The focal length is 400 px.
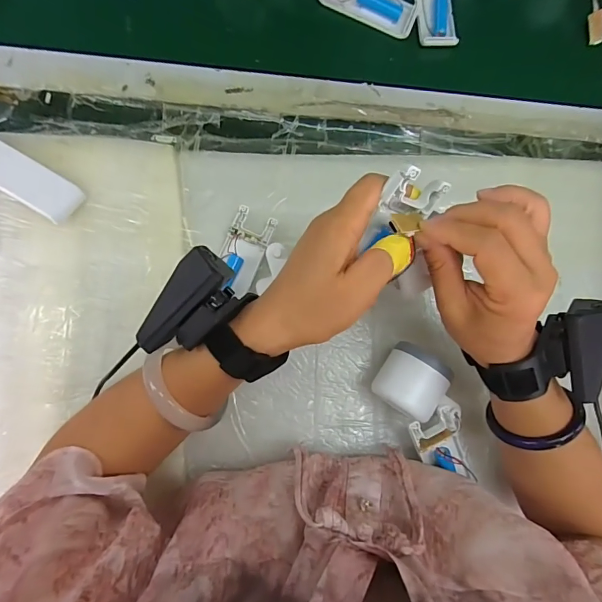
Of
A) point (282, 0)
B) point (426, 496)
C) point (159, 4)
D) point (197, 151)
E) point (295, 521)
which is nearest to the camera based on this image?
point (295, 521)

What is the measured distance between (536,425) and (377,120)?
32.2 centimetres

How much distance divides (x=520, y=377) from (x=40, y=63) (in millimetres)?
514

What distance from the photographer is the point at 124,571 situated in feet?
0.655

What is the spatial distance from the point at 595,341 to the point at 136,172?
0.403 m

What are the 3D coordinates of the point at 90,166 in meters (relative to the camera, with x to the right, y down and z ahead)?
(-0.194, -0.124, 0.385)

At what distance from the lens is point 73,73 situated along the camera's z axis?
0.408 m

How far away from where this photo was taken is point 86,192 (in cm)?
37.9

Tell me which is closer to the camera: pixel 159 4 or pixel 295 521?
pixel 295 521

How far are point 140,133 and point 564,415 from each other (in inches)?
17.61

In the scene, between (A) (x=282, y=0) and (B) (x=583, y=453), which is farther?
(A) (x=282, y=0)

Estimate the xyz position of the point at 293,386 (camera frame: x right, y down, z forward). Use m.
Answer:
(-0.006, 0.083, 0.380)

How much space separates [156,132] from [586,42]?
49.2cm

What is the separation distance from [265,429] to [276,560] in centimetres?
14.9

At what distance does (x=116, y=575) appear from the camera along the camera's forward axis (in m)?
0.193

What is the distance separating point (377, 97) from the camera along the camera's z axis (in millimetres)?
420

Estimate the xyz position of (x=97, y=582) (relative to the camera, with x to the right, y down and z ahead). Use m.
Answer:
(-0.091, 0.127, 0.179)

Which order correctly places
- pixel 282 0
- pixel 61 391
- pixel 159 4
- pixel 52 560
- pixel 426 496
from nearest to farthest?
1. pixel 52 560
2. pixel 426 496
3. pixel 61 391
4. pixel 282 0
5. pixel 159 4

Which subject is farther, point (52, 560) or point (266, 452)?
point (266, 452)

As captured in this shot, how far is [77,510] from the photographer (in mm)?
235

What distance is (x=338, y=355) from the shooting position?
15.08 inches

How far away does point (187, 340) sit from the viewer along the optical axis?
0.251m

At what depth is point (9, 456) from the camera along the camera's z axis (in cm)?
34.7
